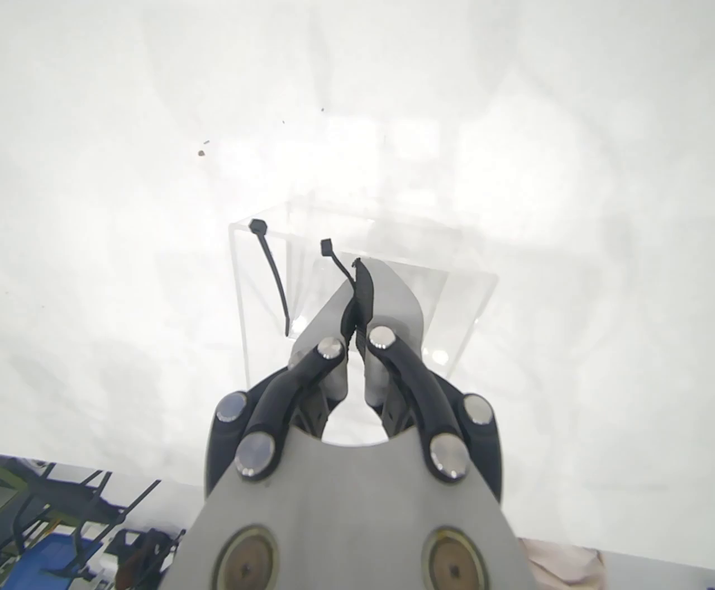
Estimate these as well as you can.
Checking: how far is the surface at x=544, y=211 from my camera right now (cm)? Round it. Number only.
10
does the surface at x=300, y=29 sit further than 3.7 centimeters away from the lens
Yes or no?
Yes.
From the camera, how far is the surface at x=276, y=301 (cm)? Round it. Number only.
14
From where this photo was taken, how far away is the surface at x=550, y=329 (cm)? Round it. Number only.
13
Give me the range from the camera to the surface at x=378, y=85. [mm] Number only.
89
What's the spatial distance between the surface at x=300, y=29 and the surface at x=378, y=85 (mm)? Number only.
30
